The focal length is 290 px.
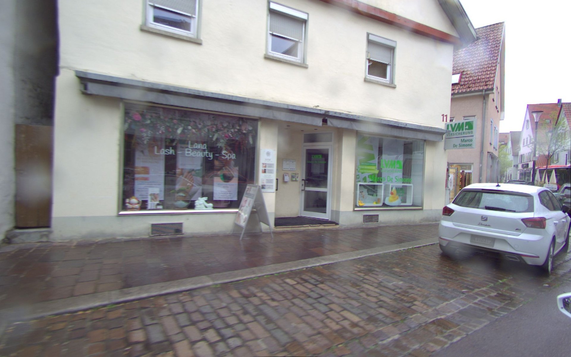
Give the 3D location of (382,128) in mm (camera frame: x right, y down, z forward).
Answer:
(2710, -1419, 8342)

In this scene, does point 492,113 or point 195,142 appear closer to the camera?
point 195,142

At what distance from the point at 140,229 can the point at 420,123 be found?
27.4ft

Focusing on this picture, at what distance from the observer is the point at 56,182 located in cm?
530

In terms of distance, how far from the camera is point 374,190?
909 cm

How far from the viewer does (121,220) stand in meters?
5.75

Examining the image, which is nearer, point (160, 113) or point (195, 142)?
point (160, 113)

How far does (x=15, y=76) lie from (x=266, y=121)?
4.78 m

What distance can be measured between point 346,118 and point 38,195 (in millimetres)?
6849

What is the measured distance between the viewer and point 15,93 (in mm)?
5309

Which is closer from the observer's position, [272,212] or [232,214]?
[232,214]

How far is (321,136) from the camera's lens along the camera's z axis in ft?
33.5

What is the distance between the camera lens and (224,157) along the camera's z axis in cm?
725

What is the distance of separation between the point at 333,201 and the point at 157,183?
456cm

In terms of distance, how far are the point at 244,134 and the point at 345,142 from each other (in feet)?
9.18

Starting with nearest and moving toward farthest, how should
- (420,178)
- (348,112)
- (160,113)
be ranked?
1. (160,113)
2. (348,112)
3. (420,178)

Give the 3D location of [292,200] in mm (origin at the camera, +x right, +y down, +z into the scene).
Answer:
(154, 563, 8889)

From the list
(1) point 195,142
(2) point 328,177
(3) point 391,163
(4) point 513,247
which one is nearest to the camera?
(4) point 513,247

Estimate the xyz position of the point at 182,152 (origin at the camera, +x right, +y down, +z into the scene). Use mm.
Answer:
(-2418, -617, 6751)

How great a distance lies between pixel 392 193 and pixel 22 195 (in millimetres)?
8775

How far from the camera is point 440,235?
5650mm

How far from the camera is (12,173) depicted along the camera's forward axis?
520cm

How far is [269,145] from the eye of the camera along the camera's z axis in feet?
23.3
